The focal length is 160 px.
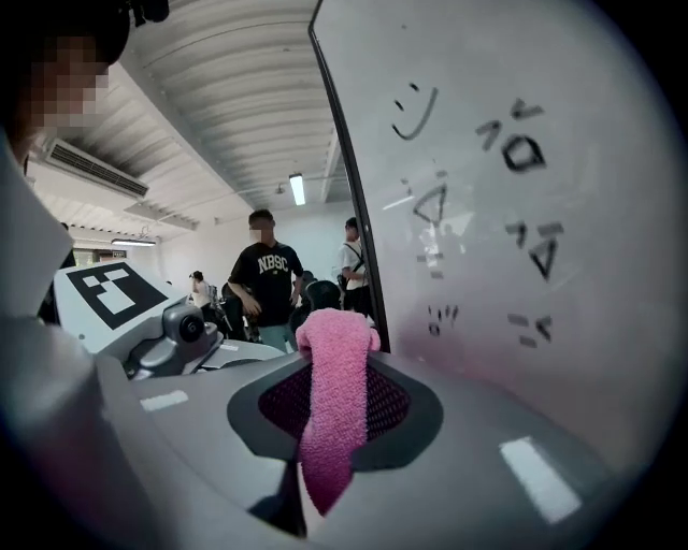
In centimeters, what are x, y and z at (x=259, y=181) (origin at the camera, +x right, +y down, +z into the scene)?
(-154.9, -162.9, 261.9)

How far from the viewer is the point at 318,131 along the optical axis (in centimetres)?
176.9

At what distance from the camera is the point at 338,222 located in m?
4.003

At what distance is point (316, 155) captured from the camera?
231.5cm

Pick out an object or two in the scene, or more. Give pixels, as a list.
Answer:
- pink cloth [328,452]

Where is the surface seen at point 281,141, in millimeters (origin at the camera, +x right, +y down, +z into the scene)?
(-835, -1711, 1784)

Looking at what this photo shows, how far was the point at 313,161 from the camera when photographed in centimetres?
248.8

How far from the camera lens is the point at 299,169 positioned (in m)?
2.619

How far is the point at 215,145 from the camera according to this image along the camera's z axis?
1.413 m

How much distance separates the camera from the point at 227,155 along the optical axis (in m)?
1.672

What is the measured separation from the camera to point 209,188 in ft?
7.222
